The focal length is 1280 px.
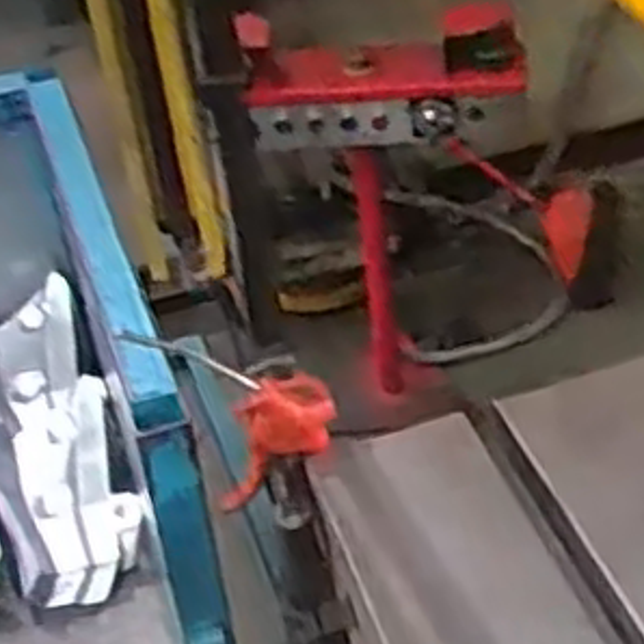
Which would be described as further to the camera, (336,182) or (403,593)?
(336,182)

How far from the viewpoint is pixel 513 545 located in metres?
0.777

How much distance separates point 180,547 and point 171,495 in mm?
44

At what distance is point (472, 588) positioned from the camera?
768mm

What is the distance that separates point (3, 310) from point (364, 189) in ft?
2.966

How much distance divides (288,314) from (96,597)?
109.2 centimetres

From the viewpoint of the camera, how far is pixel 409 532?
79.3cm

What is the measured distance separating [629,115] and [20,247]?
124.9 cm

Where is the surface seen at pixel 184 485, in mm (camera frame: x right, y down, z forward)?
(-92, 109, 870)

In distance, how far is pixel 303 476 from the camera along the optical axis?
0.836 metres

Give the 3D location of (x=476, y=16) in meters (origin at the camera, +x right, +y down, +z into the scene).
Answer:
(0.197, -0.390, 1.616)

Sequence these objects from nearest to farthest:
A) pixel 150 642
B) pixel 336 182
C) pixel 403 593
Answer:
pixel 403 593 < pixel 150 642 < pixel 336 182

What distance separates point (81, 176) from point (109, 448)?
0.264 metres

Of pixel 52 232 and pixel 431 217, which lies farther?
pixel 431 217

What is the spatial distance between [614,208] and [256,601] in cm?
146.3

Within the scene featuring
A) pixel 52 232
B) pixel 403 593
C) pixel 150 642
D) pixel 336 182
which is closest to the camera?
pixel 403 593

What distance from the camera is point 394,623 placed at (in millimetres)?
739

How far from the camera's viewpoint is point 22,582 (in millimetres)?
1196

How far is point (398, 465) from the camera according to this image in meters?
0.842

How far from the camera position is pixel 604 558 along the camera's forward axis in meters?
0.752

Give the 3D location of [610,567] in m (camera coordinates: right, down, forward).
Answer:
(0.167, 0.142, 0.746)

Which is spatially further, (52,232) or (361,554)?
(52,232)

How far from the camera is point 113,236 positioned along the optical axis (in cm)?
127.2
